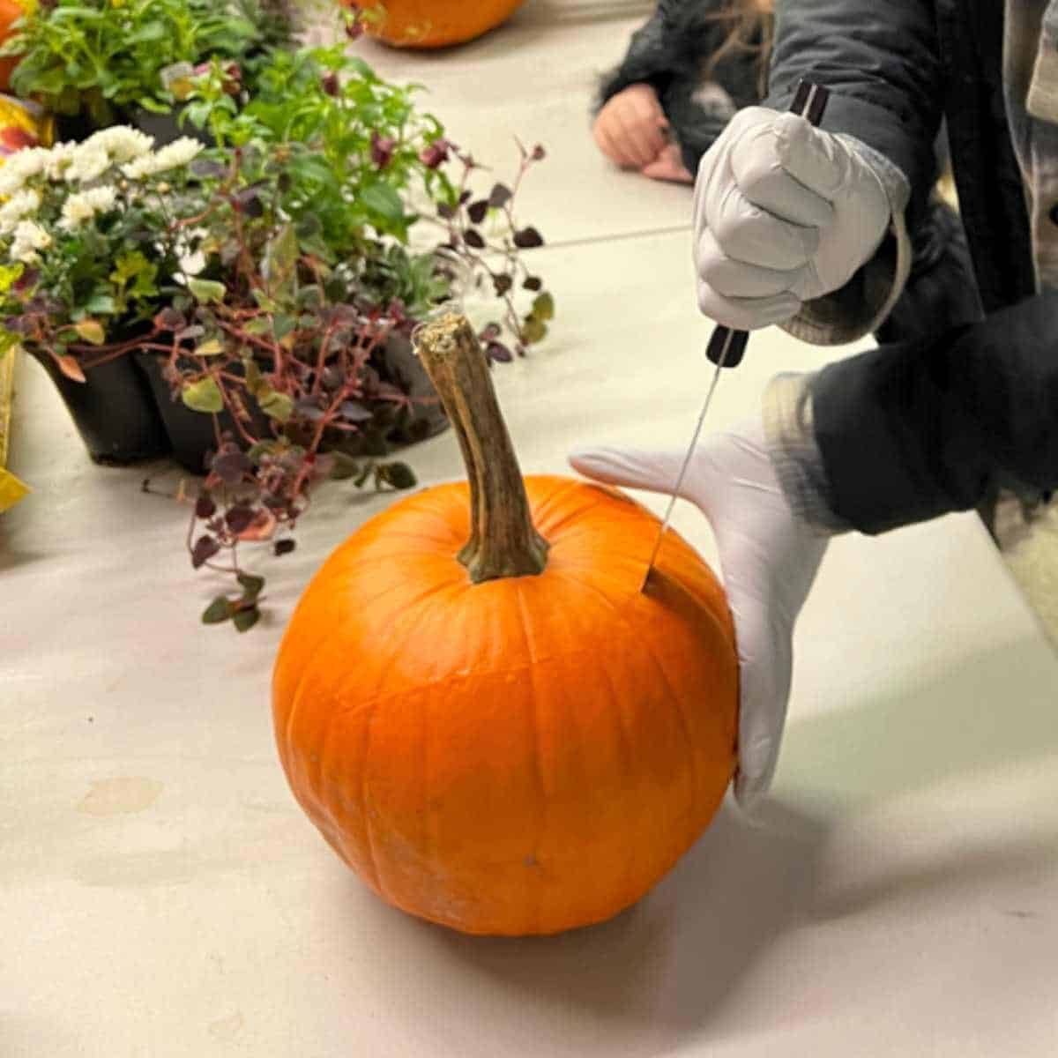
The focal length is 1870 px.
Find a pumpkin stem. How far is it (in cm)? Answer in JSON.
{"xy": [482, 455], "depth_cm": 78.8}
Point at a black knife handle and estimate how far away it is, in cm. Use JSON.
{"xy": [733, 339], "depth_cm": 80.5}
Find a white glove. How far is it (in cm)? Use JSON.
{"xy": [747, 569], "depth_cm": 87.8}
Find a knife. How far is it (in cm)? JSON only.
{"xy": [733, 339], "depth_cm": 80.5}
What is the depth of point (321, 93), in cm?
115.5
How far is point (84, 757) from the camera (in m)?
0.947
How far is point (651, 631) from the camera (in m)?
0.783
